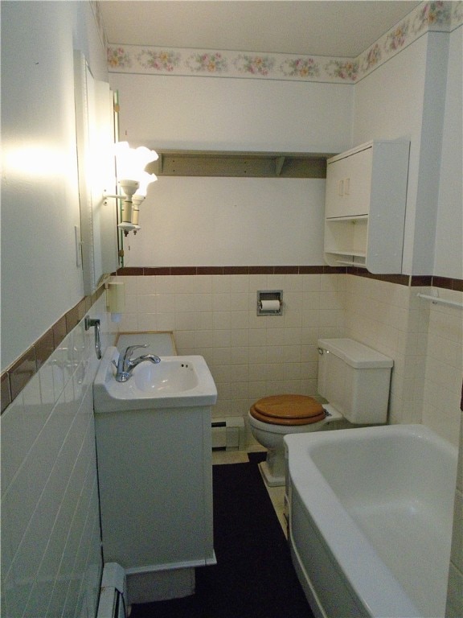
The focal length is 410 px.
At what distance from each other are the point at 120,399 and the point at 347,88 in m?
2.33

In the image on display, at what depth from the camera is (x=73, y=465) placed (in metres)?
1.12

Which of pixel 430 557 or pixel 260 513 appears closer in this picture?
pixel 430 557

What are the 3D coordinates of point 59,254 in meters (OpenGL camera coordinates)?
(-0.42, 0.13, -1.01)

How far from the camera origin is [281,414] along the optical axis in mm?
2307

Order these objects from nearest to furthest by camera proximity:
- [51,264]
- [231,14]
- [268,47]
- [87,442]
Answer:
[51,264]
[87,442]
[231,14]
[268,47]

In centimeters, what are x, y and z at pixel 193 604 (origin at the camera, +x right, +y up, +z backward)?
(-16, -120, -168)

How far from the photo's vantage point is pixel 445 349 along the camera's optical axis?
6.43ft

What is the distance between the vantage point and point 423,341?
210cm

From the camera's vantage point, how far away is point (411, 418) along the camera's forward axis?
2.15 metres

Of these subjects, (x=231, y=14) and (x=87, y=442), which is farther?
(x=231, y=14)

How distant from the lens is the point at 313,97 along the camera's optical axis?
102 inches

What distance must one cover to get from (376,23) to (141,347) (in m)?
1.99

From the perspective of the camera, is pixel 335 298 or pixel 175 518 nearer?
pixel 175 518

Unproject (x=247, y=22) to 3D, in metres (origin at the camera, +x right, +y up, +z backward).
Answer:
(0.08, 1.45, -2.09)

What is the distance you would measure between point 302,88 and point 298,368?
71.1 inches

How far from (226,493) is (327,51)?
264 centimetres

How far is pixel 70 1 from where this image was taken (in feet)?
3.99

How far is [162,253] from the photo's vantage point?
2.62 metres

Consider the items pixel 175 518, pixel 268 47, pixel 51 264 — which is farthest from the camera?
pixel 268 47

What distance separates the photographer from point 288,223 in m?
2.73

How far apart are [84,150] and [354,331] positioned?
79.1 inches

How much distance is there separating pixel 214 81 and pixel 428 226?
1504 millimetres
